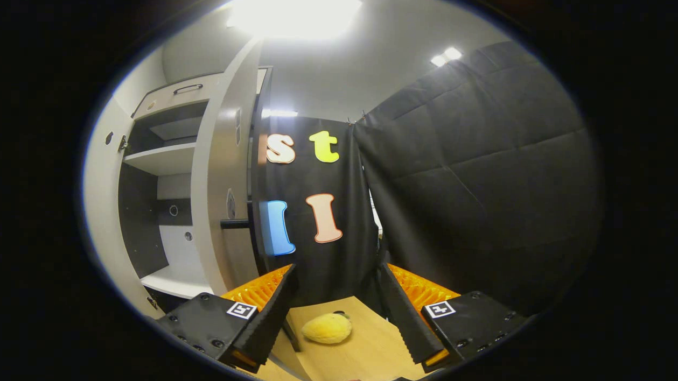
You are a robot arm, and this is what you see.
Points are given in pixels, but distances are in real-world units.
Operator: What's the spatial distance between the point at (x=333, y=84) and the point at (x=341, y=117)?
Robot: ~25.2 inches
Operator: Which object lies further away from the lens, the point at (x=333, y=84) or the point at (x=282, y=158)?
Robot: The point at (x=333, y=84)
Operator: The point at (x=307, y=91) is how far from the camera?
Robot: ~63.3 inches
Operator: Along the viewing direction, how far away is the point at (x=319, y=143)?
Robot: ~40.4 inches
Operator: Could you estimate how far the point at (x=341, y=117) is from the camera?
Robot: ~54.7 inches
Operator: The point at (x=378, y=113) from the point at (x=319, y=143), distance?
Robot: ~16.9 inches
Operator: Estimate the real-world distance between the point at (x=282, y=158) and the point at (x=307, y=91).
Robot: ~51.2 inches
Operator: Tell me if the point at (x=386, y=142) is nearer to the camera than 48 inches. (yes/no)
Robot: Yes
